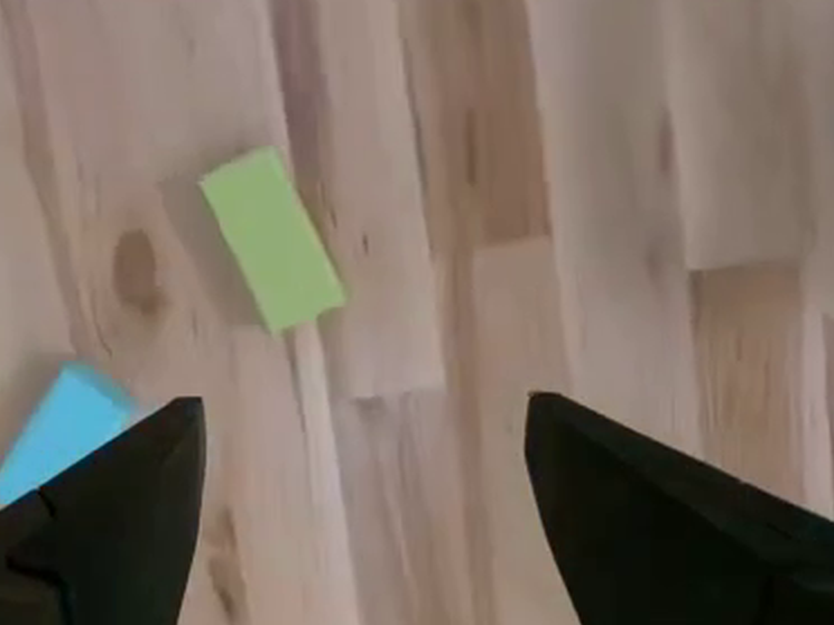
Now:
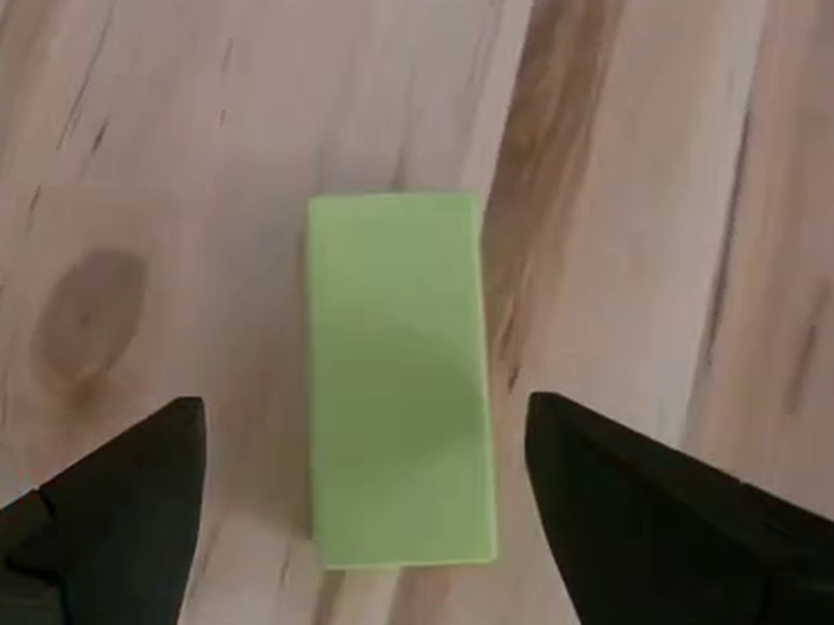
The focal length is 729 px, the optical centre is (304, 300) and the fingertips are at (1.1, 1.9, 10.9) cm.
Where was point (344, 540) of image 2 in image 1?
[274, 317]
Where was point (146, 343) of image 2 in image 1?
[163, 274]
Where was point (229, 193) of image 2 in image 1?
[164, 177]
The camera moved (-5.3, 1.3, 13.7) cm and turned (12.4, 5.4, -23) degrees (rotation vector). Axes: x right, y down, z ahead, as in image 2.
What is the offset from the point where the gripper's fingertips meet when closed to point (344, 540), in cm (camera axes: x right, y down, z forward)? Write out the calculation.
In image 1: (274, 317)
Lens distortion: small
Without the rotation = (274, 317) rotated by (-12.4, -5.4, 23) degrees = (168, 447)
Parallax in x = 168 - 344 = -176 px
Pixels from centre = 168 - 304 = -136 px
Depth = (focal length · move right - pixels from centre · move ahead) / parallax = (729 · (-5.3) - (-136) · 13.7) / (-176) = (-3863.7 - (-1863.2)) / (-176) = -2000.5 / (-176) = 11.4 cm
Right of the camera = (x - centre x) · depth / focal length = (344 - 304) · 11.4 / 729 = 0.6 cm
Down from the camera = (y - centre y) · depth / focal length = (540 - 300) · 11.4 / 729 = 3.8 cm
From the fingertips = (right, down, depth) - fingertips = (0.6, 3.8, 11.4) - (1.1, 1.9, 10.9) = (-0.5, 1.9, 0.5) cm
Between the fingers? no
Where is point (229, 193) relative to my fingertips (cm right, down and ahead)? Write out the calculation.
In image 1: (164, 177)
Lens distortion: small
Without the rotation = (164, 177) rotated by (-12.4, -5.4, 23) degrees = (125, 273)
Parallax in x = 125 - 229 = -104 px
Pixels from centre = 125 - 304 = -179 px
Depth = (focal length · move right - pixels from centre · move ahead) / parallax = (729 · (-5.3) - (-179) · 13.7) / (-104) = (-3863.7 - (-2452.3)) / (-104) = -1411.4 / (-104) = 13.6 cm
Right of the camera = (x - centre x) · depth / focal length = (229 - 304) · 13.6 / 729 = -1.4 cm
Down from the camera = (y - centre y) · depth / focal length = (193 - 300) · 13.6 / 729 = -2.0 cm
From the fingertips = (right, down, depth) - fingertips = (-1.4, -2.0, 13.6) - (1.1, 1.9, 10.9) = (-2.5, -3.9, 2.7) cm
Between the fingers? no
